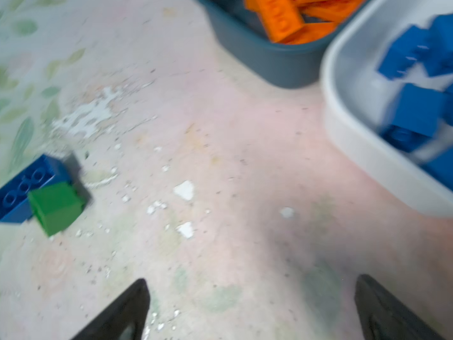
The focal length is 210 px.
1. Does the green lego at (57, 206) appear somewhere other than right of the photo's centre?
Yes.
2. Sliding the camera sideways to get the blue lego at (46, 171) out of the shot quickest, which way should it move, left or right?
Right.
